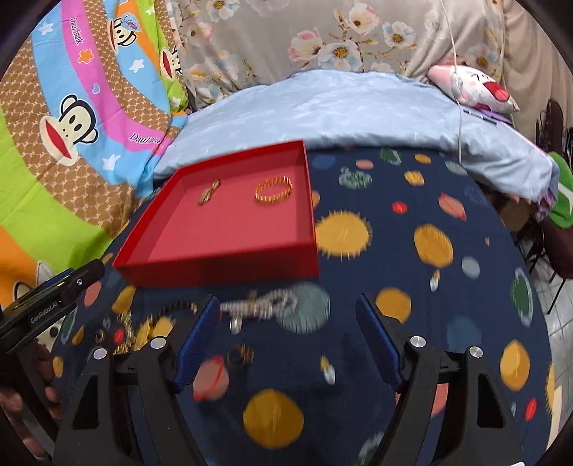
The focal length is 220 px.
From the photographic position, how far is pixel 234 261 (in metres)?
0.191

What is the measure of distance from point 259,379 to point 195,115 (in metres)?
0.994

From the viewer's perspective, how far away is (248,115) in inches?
23.51

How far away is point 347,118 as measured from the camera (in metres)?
0.444

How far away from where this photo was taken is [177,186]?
0.368 metres

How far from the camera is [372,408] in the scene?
0.389 feet

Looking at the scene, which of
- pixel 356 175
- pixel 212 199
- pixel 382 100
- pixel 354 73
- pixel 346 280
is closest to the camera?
pixel 346 280

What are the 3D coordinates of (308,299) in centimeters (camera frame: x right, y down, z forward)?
(1.9, 5.3, 19.6)

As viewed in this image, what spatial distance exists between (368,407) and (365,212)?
0.705ft

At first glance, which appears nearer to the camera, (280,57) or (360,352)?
(360,352)

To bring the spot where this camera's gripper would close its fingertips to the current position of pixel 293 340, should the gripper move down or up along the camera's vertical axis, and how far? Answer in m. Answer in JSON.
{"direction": "down", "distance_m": 0.046}

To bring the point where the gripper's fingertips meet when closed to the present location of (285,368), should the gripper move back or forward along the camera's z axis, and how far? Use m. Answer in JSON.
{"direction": "forward", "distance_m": 0.027}

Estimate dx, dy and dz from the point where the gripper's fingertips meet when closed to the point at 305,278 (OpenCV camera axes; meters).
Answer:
(0.016, -0.001, 0.082)

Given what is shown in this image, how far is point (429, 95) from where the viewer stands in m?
0.639

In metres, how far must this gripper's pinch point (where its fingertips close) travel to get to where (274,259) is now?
0.064

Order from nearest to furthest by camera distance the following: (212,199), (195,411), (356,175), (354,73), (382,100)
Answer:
(195,411) → (356,175) → (212,199) → (382,100) → (354,73)

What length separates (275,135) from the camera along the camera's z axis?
1.374 feet

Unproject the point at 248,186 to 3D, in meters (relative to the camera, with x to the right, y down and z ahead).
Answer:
(-0.065, -0.090, 0.356)

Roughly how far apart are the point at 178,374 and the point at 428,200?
1.061ft

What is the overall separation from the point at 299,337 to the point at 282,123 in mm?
464

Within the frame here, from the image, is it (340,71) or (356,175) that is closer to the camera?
(356,175)

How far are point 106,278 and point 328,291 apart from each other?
34.1cm

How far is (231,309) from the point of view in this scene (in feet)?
0.636

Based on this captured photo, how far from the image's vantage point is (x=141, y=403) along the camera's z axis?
137mm

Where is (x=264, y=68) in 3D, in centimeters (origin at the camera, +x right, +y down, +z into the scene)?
(-12.0, -88.5, 88.4)

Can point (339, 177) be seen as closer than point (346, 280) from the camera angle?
No

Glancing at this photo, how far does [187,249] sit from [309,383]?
223 millimetres
